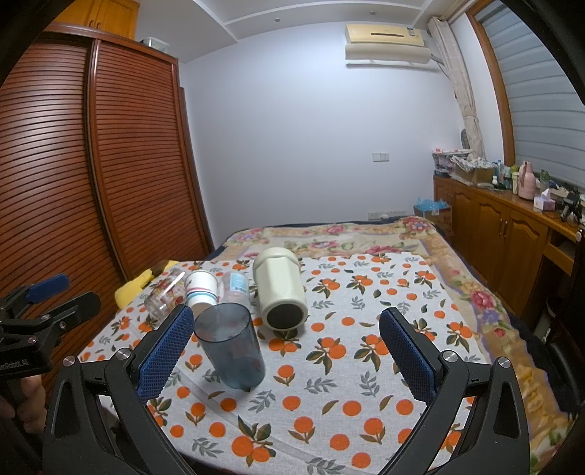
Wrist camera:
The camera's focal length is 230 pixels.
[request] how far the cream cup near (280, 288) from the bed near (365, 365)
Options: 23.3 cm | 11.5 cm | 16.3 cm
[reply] 16.3 cm
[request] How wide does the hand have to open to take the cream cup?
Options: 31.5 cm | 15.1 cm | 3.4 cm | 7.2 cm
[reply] 7.2 cm
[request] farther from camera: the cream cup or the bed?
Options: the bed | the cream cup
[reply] the cream cup
